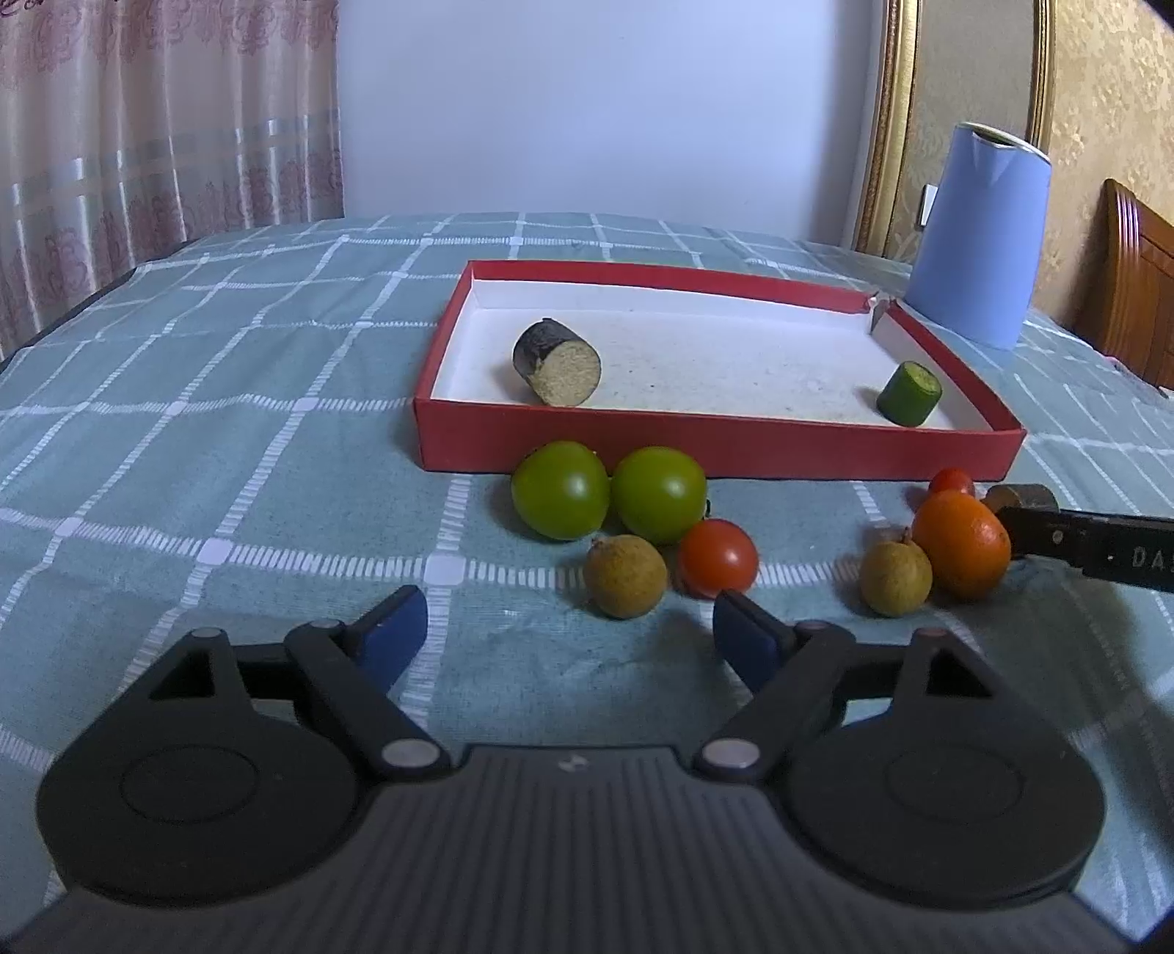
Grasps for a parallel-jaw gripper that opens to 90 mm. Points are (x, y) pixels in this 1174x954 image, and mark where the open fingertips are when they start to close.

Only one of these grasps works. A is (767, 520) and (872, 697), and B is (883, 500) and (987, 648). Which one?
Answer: B

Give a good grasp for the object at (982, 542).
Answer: [[894, 515], [952, 625]]

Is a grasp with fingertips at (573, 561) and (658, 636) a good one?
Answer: Yes

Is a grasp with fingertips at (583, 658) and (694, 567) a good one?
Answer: No

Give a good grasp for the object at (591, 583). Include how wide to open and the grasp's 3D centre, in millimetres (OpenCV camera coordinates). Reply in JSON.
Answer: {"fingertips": [[536, 569], [707, 614]], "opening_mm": 56, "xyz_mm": [15, 39, 166]}

